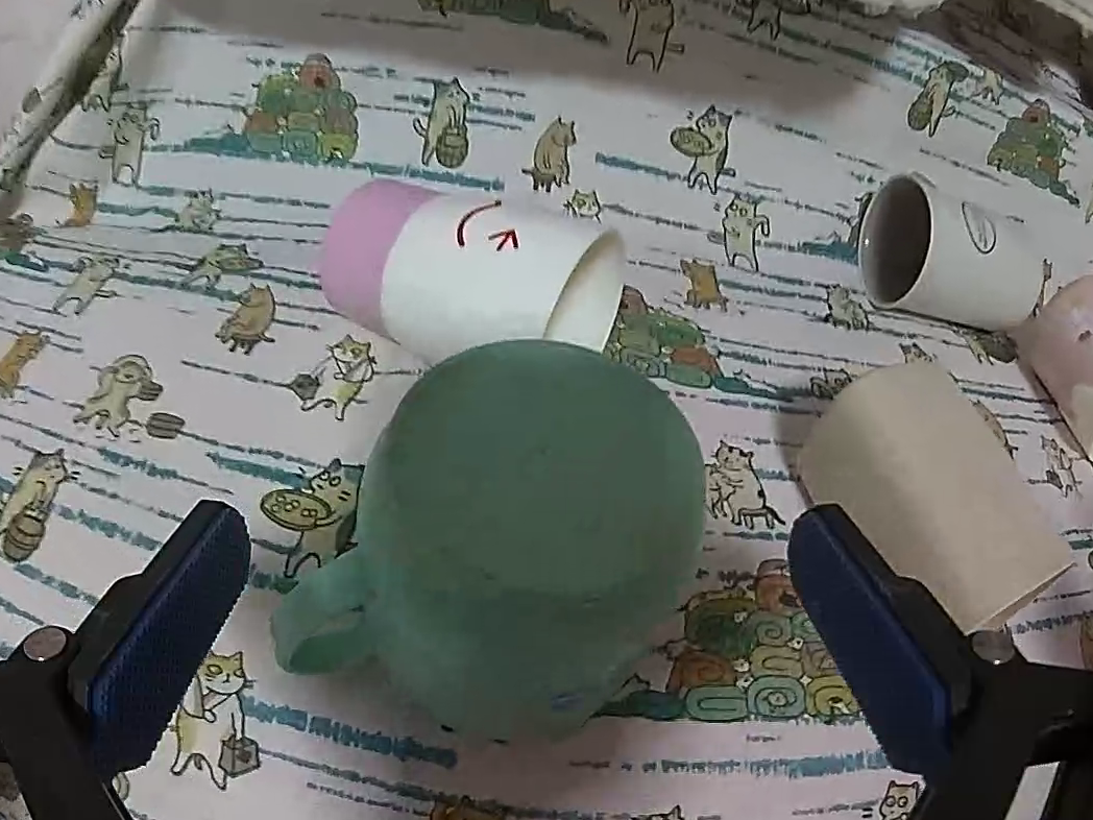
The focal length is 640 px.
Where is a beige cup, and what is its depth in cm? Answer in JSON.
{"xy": [902, 451], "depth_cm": 18.6}
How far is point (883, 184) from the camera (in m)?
0.37
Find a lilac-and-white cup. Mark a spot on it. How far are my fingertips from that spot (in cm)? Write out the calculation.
Where the fingertips would meet: pixel (512, 488), depth ≈ 13.1 cm
Lilac-and-white cup: pixel (439, 271), depth ≈ 22.5 cm
Ahead = object depth - fingertip depth = 22.5 - 13.1 = 9.4 cm
Right of the fingertips ≈ -2.6 cm
Down from the fingertips ≈ -5.2 cm
Total distance = √(ahead² + right² + down²) = √(9.4² + (-2.6)² + (-5.2)²) = 11.1 cm
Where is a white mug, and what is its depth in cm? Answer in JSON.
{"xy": [931, 252], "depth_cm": 29.8}
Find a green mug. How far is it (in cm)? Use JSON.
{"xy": [531, 488], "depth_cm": 12.9}
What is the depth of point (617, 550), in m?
0.12
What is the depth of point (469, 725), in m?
0.15
